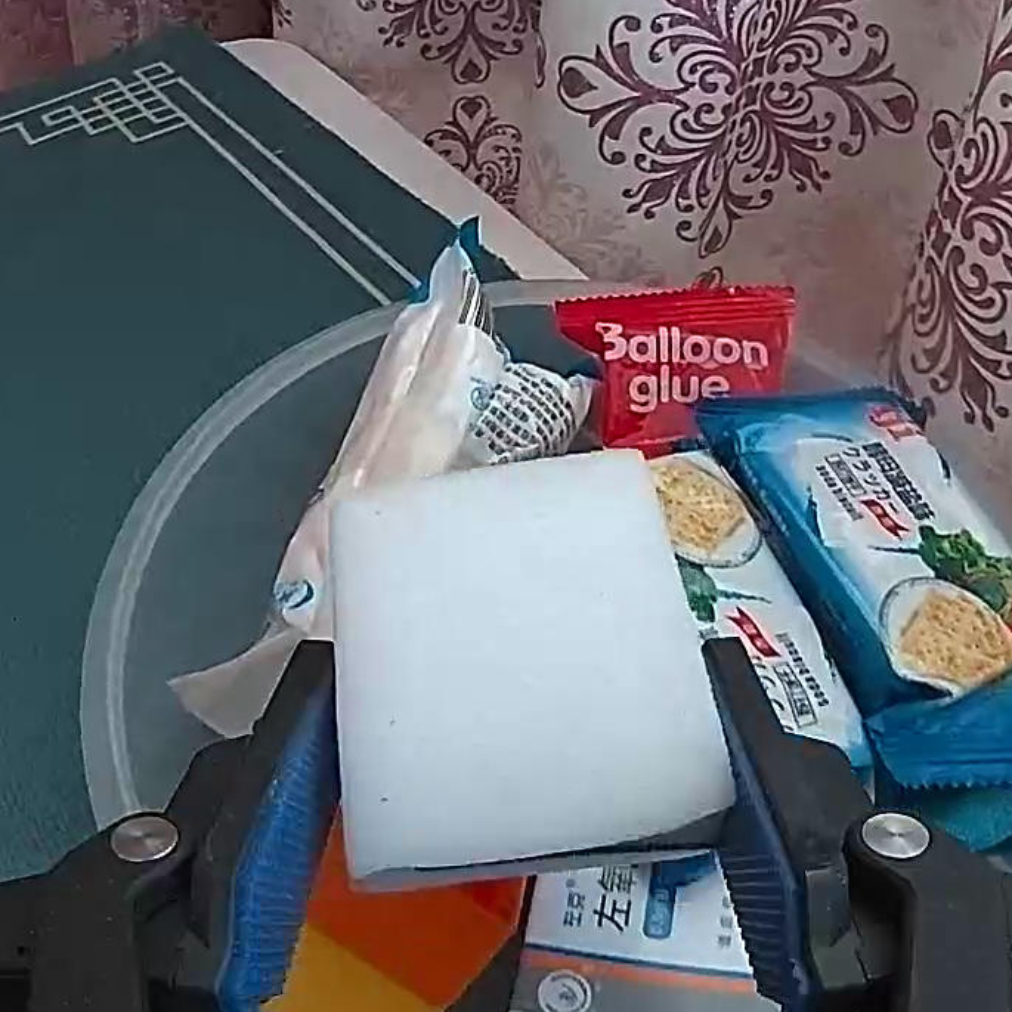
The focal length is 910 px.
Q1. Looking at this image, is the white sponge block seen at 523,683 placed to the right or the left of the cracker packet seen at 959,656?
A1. left

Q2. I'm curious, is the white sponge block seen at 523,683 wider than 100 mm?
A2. no

